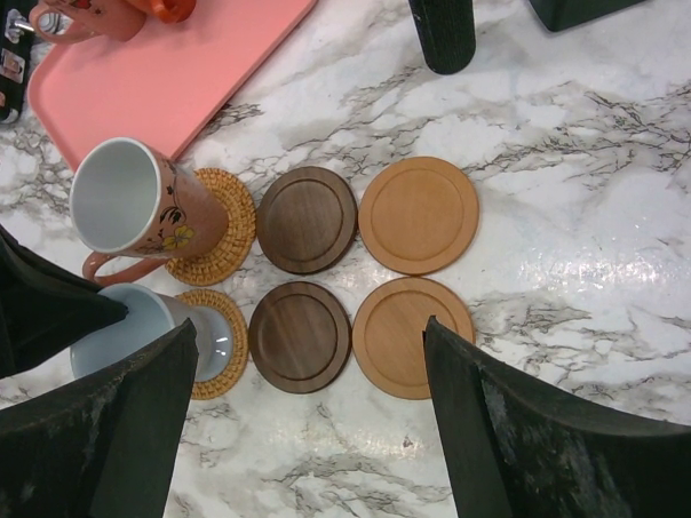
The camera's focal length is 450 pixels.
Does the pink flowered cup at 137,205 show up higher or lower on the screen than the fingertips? In the photo, the pink flowered cup at 137,205 appears higher than the fingertips.
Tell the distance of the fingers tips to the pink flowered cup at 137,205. The fingertips are 26.9 cm from the pink flowered cup at 137,205.
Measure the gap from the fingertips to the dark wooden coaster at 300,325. 21.5 cm in a straight line.
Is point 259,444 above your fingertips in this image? Nope.
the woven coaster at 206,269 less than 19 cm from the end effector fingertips Nope.
